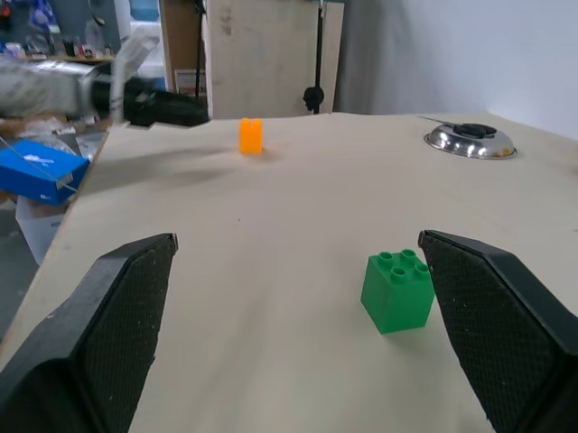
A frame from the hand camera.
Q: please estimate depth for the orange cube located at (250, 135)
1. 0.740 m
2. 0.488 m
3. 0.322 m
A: 2.
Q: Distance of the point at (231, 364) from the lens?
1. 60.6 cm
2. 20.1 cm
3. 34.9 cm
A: 2.
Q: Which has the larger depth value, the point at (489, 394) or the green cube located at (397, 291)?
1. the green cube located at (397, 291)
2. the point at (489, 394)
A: 1.
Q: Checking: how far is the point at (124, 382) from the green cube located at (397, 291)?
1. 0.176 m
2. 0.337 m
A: 1.
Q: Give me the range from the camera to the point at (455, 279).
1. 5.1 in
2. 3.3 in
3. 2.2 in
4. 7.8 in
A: 2.
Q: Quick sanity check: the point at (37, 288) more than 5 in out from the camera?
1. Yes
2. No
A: 1.
